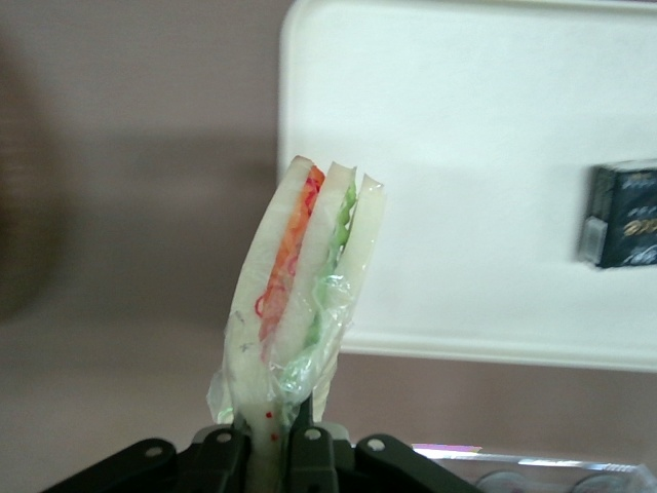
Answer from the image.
1. Given the point at (463, 265) and the point at (312, 182), return the one closer to the camera. Use a full sentence.
Between the point at (463, 265) and the point at (312, 182), the lens is nearest to the point at (312, 182).
2. Given the point at (301, 210) and the point at (99, 160), return the one closer to the camera. Use a full sentence.
Between the point at (301, 210) and the point at (99, 160), the lens is nearest to the point at (301, 210).
3. Given the wrapped sandwich near (308, 278) and the point at (363, 92), return the one closer to the camera. Use a full sentence.
Between the wrapped sandwich near (308, 278) and the point at (363, 92), the lens is nearest to the wrapped sandwich near (308, 278).
